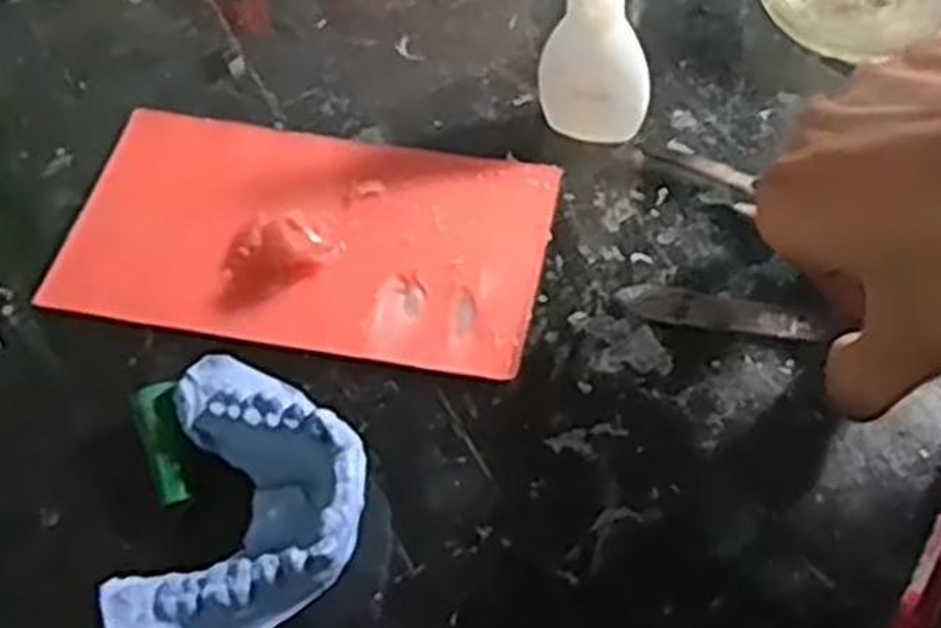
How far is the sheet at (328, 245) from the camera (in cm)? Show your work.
Endpoints: (82, 206), (539, 281)
Physical span ~ 14.4 cm
Apparent span = sqrt((539 - 82)**2 + (281 - 206)**2) = 463 px
Focal length ~ 1020 px
Depth = focal length * physical span / apparent span = 1020 * 14.4 / 463 = 31.7 cm
